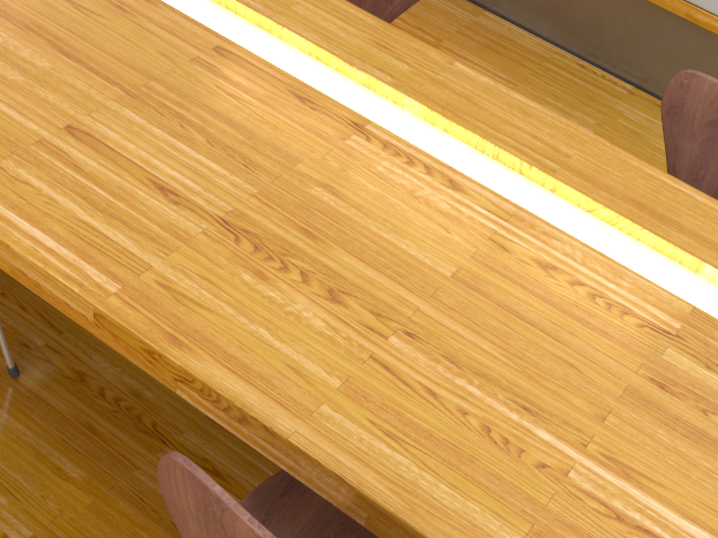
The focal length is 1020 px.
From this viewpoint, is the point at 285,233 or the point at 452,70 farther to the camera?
the point at 452,70

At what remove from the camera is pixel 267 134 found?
1354 mm

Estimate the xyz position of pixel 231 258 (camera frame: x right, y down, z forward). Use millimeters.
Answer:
(-146, -12, 1168)

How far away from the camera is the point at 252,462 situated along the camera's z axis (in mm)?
1702

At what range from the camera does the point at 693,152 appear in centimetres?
228

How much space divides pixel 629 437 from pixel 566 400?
0.08 meters

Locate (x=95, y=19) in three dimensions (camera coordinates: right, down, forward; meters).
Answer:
(-0.37, -0.35, 1.47)

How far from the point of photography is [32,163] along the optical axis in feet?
3.99

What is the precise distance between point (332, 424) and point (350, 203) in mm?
355

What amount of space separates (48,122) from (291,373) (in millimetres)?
479

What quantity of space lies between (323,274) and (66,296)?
11.3 inches

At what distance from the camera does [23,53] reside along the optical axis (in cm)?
137

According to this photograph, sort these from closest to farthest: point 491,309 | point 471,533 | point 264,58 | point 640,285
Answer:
point 471,533 < point 491,309 < point 640,285 < point 264,58

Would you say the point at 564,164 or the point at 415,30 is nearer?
the point at 564,164

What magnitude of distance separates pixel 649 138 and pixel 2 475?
2.40 meters

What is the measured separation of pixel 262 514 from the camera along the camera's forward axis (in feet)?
3.86

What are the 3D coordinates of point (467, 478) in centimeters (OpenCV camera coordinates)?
(11, 21, 101)

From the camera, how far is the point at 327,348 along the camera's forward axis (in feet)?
3.61

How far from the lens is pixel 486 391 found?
1102 millimetres

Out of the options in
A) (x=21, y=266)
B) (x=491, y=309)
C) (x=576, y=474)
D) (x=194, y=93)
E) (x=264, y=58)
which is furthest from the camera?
(x=264, y=58)

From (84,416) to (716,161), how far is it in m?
1.45

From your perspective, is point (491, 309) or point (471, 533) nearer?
point (471, 533)

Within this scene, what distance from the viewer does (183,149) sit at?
50.9 inches
